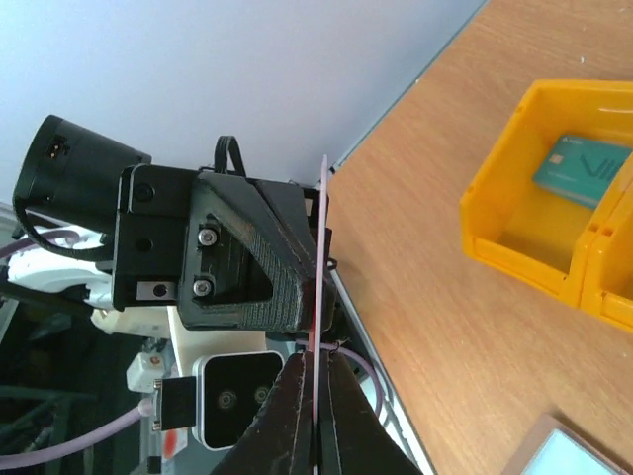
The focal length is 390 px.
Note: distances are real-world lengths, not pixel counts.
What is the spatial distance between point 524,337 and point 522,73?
1.050 ft

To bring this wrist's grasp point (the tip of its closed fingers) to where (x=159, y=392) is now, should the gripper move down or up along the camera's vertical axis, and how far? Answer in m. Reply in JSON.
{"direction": "down", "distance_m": 0.039}

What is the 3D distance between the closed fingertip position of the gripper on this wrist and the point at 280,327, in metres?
0.02

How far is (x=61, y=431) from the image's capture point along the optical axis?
3.07m

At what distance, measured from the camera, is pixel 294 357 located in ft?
0.28

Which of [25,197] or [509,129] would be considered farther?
[509,129]

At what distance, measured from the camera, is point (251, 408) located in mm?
186

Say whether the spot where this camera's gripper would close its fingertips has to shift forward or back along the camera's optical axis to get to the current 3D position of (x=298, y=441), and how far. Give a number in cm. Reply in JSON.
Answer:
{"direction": "back", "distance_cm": 3.7}

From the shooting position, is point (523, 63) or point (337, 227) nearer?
point (523, 63)

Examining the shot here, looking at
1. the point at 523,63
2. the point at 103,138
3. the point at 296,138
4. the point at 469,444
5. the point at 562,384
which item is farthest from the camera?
the point at 296,138

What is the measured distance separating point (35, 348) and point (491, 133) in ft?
16.07

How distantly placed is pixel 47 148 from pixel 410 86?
560mm

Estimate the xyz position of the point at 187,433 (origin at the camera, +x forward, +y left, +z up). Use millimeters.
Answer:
(693, 227, -358)

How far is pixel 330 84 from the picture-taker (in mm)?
657

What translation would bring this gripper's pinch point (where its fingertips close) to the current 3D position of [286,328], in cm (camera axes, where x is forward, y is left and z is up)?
(1.8, 0.9, 0.7)

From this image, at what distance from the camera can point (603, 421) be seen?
0.30 m

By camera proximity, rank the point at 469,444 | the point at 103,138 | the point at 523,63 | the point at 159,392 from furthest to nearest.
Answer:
the point at 523,63 > the point at 469,444 > the point at 103,138 > the point at 159,392

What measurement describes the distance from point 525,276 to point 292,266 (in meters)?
0.31

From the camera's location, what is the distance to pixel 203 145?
2.158 ft

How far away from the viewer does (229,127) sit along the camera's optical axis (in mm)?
652

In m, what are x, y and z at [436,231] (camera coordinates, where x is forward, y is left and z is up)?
(0.481, -0.152, 0.004)

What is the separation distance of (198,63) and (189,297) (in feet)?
1.67

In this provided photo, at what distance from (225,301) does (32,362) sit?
4.78 metres

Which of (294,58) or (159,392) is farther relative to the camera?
(294,58)

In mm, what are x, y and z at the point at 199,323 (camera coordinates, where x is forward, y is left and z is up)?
(154, 45, -35)

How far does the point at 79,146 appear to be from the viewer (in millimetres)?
205

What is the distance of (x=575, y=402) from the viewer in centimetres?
32.0
